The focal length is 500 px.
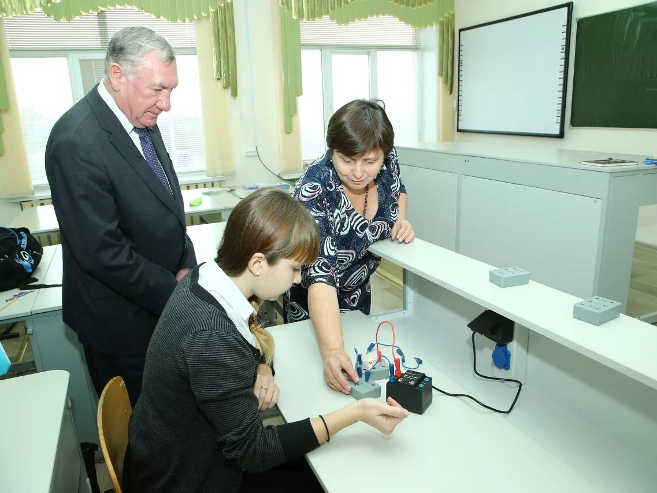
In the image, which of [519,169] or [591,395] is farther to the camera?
[519,169]

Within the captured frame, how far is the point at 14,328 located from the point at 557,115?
509 cm

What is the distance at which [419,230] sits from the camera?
4.19 metres

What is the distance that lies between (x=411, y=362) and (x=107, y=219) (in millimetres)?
946

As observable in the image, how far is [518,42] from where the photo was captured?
17.2 feet

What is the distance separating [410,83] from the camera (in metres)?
6.32

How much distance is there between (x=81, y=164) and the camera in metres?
1.35

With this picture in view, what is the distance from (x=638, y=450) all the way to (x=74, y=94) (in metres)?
5.19

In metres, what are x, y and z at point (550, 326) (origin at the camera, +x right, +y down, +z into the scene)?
(0.47, 0.17, 1.04)

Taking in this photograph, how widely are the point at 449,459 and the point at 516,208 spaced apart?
247 centimetres

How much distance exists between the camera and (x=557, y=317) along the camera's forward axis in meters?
1.09

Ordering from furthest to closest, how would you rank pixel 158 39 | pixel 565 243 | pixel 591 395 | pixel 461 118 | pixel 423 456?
pixel 461 118 → pixel 565 243 → pixel 158 39 → pixel 591 395 → pixel 423 456

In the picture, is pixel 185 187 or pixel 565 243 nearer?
pixel 565 243

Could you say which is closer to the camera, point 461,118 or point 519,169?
point 519,169

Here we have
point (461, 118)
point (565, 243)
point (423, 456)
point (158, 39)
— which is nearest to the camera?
point (423, 456)

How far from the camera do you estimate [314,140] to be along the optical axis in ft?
19.4

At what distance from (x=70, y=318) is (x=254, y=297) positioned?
847 mm

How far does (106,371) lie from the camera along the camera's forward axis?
1651 millimetres

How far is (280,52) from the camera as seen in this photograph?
5249 mm

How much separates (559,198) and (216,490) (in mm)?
2503

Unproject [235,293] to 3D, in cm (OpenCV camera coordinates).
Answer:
(-19, 10, 103)

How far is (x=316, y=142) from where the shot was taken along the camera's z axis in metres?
5.93

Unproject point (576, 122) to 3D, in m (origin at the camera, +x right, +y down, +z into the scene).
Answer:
(2.41, -1.20, 4.83)
